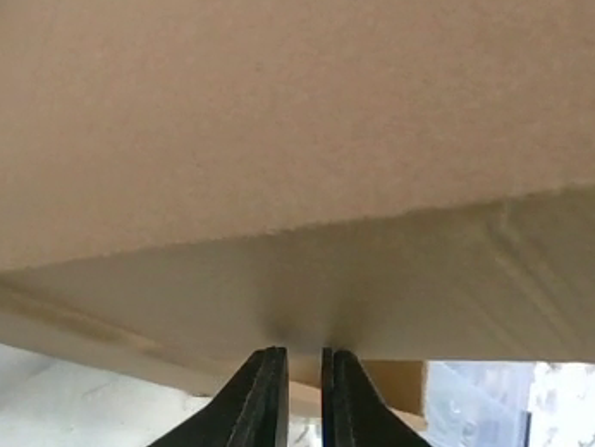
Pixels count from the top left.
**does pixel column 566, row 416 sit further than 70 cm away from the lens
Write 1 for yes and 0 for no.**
0

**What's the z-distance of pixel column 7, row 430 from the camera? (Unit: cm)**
20.6 cm

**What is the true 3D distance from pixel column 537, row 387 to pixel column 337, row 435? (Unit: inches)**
17.9 in

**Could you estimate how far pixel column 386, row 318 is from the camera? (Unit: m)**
0.117 m

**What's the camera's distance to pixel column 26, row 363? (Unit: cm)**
21.4 cm

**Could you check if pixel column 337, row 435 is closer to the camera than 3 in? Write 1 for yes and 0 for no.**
0

